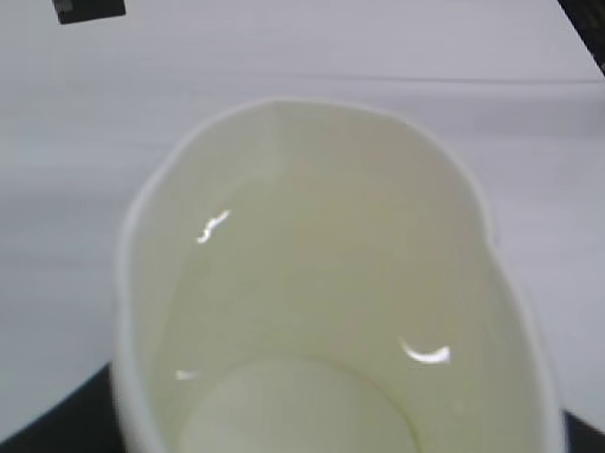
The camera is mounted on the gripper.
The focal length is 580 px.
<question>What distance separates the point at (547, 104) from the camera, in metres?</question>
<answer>About 0.391 metres from the camera.</answer>
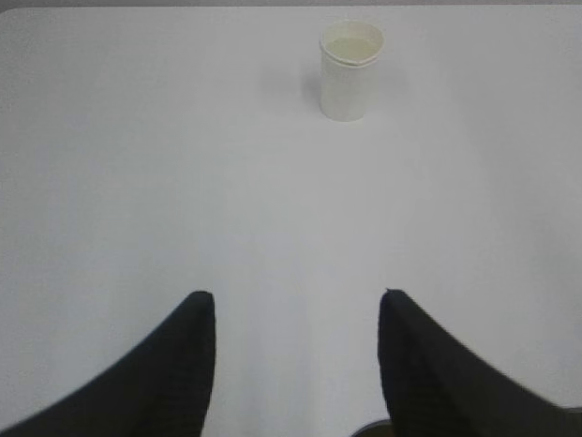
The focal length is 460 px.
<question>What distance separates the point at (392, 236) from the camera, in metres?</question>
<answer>About 0.435 metres from the camera.</answer>
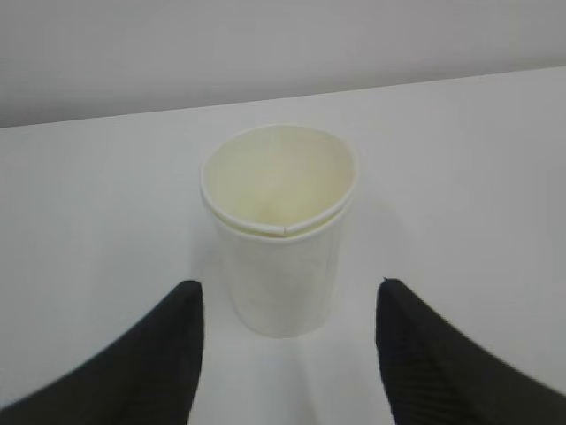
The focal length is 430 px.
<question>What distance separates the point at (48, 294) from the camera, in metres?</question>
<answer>About 0.244 metres from the camera.</answer>
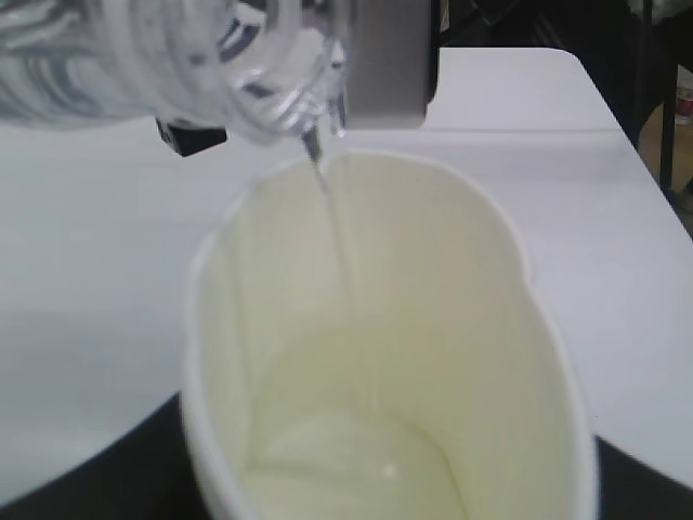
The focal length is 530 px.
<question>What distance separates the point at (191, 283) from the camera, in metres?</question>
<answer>About 0.290 metres from the camera.</answer>
